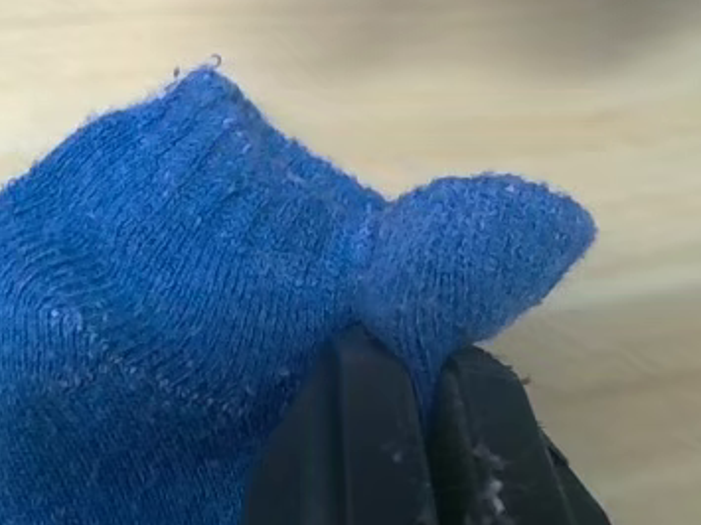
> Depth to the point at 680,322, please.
14.3 cm
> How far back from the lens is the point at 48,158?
11.0 cm
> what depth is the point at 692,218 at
15.2 cm
